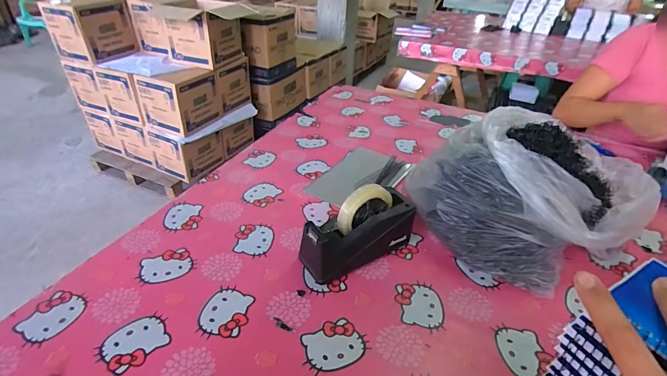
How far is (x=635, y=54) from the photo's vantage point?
1.010m

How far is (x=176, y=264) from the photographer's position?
629mm

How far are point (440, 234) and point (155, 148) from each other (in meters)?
2.275

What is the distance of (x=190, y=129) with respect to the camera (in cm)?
218.8

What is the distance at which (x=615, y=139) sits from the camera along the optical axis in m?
1.123

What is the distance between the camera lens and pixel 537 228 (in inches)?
23.45

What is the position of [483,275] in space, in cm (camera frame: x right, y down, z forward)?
(26.6, 15.5, 63.0)

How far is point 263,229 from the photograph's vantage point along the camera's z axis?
71.4 centimetres

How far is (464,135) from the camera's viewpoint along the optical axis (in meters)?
0.693

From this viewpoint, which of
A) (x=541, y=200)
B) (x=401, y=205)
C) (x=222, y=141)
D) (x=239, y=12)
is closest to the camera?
(x=541, y=200)

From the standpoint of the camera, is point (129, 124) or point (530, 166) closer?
point (530, 166)

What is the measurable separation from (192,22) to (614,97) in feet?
6.882

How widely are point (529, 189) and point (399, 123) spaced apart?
0.641m

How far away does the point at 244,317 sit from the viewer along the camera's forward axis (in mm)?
545

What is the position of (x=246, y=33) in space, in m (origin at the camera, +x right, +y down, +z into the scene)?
(-0.593, -1.060, 2.428)

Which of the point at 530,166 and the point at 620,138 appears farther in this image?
the point at 620,138

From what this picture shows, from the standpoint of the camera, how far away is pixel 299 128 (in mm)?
1101

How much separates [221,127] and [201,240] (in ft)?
6.339

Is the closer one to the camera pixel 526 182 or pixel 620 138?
pixel 526 182

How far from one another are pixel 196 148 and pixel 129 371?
6.654 feet

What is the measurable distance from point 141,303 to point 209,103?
6.298 ft

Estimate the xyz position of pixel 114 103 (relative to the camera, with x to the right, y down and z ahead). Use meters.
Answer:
(-1.478, -0.574, 2.397)

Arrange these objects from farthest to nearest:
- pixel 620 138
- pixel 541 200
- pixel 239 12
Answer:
pixel 239 12 → pixel 620 138 → pixel 541 200
